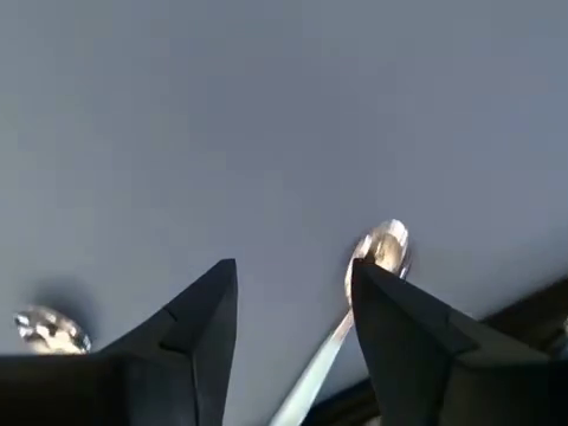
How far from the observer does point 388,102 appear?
15.3 cm

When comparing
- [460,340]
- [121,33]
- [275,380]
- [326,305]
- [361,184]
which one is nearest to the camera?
[460,340]

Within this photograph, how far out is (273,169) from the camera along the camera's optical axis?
167 millimetres

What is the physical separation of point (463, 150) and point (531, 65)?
0.037m

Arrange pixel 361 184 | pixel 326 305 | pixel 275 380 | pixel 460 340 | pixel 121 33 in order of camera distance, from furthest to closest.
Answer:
pixel 275 380 > pixel 326 305 > pixel 361 184 > pixel 121 33 > pixel 460 340

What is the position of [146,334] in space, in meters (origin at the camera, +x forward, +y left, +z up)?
(0.065, 0.024, -0.021)

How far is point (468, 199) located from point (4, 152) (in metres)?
0.207

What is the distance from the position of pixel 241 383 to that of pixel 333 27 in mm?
197

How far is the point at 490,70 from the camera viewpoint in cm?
14.7

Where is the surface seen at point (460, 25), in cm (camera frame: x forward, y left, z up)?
(14.0, -6.3, 6.7)

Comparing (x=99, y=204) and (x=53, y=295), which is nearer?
(x=99, y=204)

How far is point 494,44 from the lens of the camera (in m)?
0.143

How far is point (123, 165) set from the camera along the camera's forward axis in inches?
6.60

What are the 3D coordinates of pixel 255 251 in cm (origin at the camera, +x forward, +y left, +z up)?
(18.7, 1.4, -1.9)

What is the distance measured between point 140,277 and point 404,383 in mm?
150

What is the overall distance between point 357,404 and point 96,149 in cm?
19.8

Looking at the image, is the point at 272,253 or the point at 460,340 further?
the point at 272,253

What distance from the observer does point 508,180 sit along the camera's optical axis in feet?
0.546

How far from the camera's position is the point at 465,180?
167 mm

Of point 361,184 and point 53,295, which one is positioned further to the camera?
point 53,295

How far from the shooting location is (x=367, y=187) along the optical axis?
0.556 ft

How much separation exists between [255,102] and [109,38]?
61mm

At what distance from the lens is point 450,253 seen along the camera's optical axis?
0.184 metres
